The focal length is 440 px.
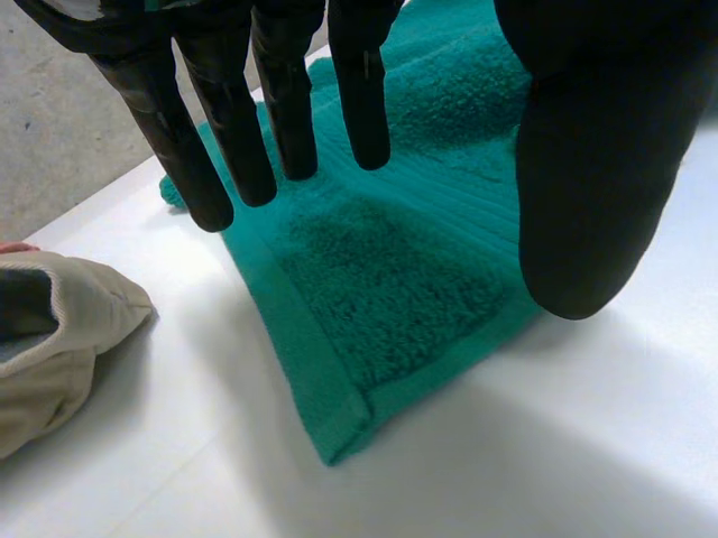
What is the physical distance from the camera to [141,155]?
1.914 feet

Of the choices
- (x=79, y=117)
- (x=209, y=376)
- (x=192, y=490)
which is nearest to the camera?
(x=192, y=490)

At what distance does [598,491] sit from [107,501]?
136 mm

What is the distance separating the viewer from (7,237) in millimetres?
523

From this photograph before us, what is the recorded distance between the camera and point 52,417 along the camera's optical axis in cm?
16.4

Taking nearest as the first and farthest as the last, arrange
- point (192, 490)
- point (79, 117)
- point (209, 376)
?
point (192, 490) → point (209, 376) → point (79, 117)

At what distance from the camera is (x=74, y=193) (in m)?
0.55

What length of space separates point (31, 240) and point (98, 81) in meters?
0.21

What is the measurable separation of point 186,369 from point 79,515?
53 mm

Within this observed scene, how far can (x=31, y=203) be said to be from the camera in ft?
1.73

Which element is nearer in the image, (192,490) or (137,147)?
(192,490)

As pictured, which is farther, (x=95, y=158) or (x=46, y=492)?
(x=95, y=158)

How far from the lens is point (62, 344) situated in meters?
0.12

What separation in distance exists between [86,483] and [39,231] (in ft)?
1.68

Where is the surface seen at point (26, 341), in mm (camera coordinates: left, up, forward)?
(110, -23, 144)

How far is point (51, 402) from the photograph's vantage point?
6.33 inches

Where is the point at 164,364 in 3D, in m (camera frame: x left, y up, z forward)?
(0.076, -0.036, 0.170)

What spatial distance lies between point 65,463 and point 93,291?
0.198 ft

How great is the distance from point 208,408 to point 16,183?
53.3 centimetres

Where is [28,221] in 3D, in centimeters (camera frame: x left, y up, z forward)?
(40.3, 6.3, 53.0)

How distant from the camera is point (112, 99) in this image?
0.55m

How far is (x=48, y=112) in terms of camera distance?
51.5 centimetres

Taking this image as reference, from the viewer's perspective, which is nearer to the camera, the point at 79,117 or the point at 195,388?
the point at 195,388
